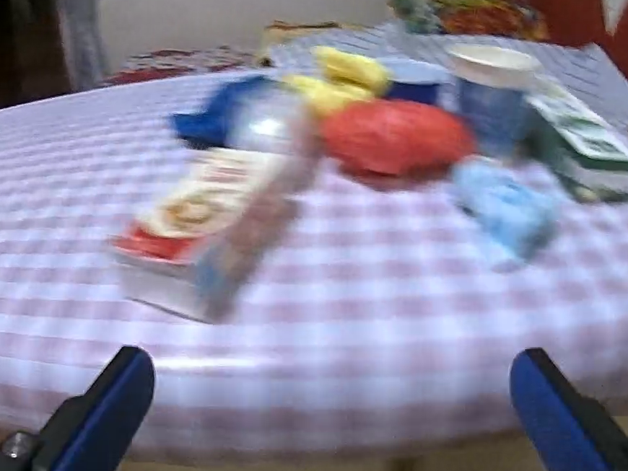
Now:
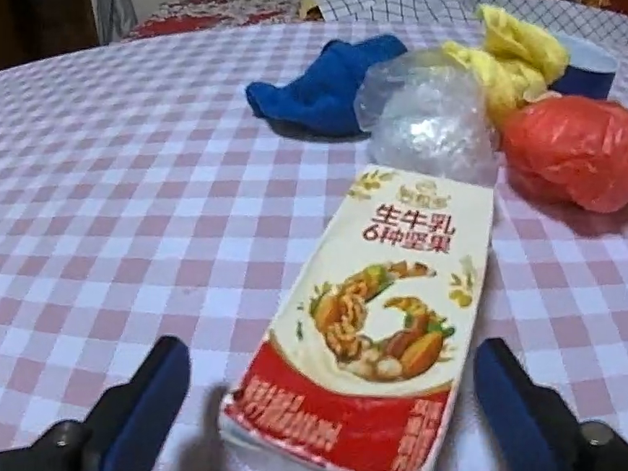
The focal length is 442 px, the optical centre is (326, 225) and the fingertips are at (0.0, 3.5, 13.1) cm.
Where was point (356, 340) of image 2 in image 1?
[181, 218]
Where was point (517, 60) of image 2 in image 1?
[345, 81]
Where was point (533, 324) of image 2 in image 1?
[317, 235]
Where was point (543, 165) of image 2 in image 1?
[341, 144]
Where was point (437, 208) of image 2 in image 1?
[249, 165]
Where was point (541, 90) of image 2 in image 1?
[368, 101]
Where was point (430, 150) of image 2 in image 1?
[263, 140]
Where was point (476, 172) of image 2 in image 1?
[293, 150]
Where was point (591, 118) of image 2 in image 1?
[375, 110]
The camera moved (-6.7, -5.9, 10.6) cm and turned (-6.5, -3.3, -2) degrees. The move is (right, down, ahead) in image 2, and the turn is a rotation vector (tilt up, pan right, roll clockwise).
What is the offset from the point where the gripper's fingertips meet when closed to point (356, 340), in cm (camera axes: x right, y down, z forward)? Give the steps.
Match in image 1: (181, 218)
Lens distortion: small
Corrected for the turn = (181, 218) rotated by (6.5, 3.3, 2) degrees = (209, 163)
Disparity in y = 163 - 340 = -177 px
Pixels from centre = 163 - 225 = -62 px
Depth = (focal length * move down - pixels from centre * move ahead) / disparity = (442 * (-5.9) - (-62) * 10.6) / (-177) = (-2607.8 - (-657.2)) / (-177) = -1950.6 / (-177) = 11.0 cm
Right of the camera = (x - centre x) * depth / focal length = (356 - 326) * 11.0 / 442 = 0.7 cm
Down from the camera = (y - centre y) * depth / focal length = (340 - 225) * 11.0 / 442 = 2.9 cm
From the fingertips = (right, down, depth) - fingertips = (0.7, 2.9, 11.0) - (0.0, 3.5, 13.1) = (0.7, -0.6, -2.1) cm
Between the fingers? maybe
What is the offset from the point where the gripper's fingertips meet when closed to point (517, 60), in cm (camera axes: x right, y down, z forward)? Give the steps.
Match in image 1: (345, 81)
Lens distortion: too large to triangulate
Depth by eye: about 22.3 cm
Right of the camera: about 11.0 cm
Down from the camera: about -9.4 cm
From the fingertips = (right, down, depth) - fingertips = (11.0, -9.4, 22.3) - (0.0, 3.5, 13.1) = (11.0, -12.9, 9.2) cm
Between the fingers? no
